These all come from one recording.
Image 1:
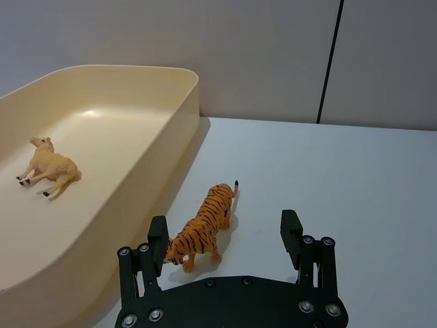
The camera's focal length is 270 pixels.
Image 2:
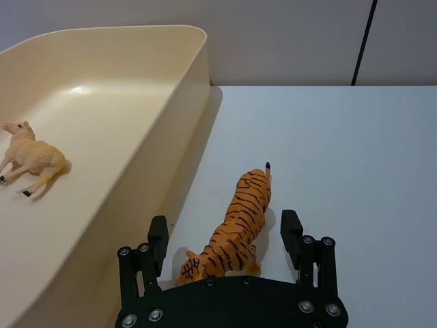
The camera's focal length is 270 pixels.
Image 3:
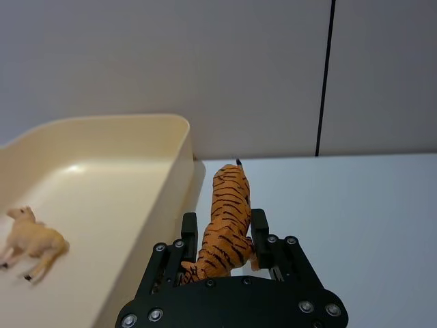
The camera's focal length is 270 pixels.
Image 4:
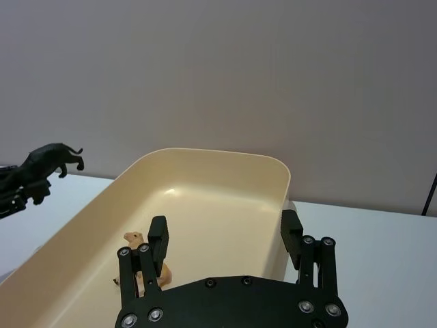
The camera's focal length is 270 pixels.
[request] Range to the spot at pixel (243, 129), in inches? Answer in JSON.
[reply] {"answer_in": 14.9}
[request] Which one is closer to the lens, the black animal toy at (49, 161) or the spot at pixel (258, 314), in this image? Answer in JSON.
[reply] {"answer": "spot at pixel (258, 314)"}
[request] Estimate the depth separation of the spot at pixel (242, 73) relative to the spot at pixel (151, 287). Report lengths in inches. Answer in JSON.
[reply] {"answer_in": 8.0}
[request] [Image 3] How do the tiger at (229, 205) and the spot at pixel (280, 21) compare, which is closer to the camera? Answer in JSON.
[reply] {"answer": "tiger at (229, 205)"}
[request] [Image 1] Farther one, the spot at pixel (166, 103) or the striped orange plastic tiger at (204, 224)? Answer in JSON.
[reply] {"answer": "spot at pixel (166, 103)"}
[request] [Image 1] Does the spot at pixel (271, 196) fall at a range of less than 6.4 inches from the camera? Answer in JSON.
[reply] {"answer": false}
